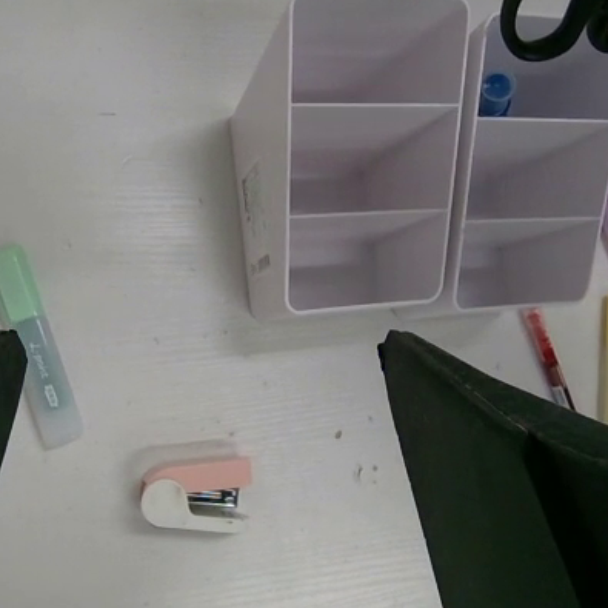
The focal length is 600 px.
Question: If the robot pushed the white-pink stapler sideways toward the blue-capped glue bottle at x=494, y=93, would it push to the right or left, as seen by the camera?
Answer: right

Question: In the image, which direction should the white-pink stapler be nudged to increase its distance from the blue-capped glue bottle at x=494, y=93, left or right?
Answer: left

